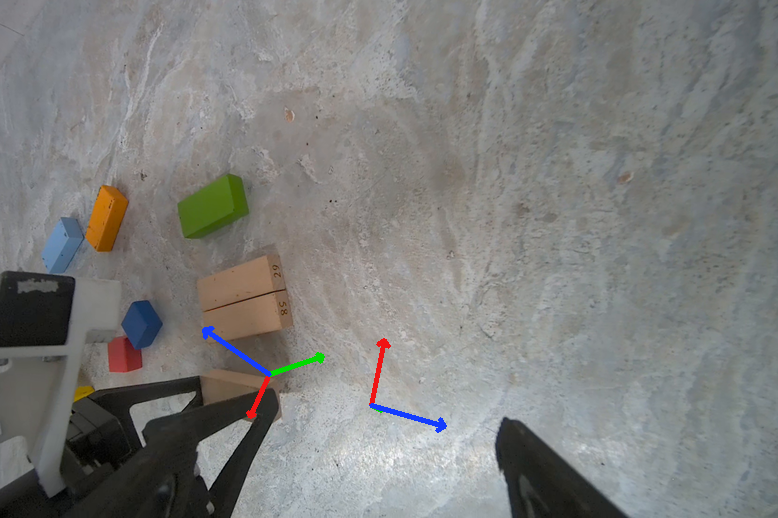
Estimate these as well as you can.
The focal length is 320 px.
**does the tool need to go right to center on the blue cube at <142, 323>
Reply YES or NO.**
NO

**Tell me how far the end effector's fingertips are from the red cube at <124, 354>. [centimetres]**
29.3 centimetres

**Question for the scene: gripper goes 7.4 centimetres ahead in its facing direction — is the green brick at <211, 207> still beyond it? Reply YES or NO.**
YES

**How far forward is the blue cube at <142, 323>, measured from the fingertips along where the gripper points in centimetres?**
17.2 centimetres

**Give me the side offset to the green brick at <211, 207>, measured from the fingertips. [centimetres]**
left: 10.1 centimetres

